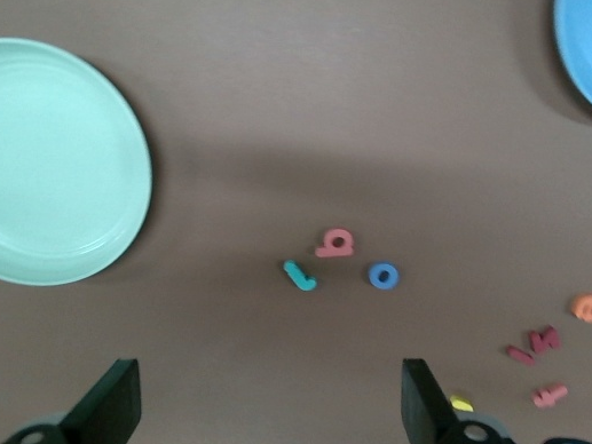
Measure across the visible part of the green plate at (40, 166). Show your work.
Real size ~ 19.6 cm
Edge pixels: (40, 42), (40, 284)
Apparent size = 284 - 42 = 242 px
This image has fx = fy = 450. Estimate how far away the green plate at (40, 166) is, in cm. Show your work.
Depth = focal length * real size / apparent size = 450 * 19.6 / 242 = 36.4 cm
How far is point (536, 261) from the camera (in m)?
0.404
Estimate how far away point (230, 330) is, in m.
0.414
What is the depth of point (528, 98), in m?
0.369
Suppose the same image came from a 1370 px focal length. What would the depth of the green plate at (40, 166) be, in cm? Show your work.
Depth = focal length * real size / apparent size = 1370 * 19.6 / 242 = 111.0 cm
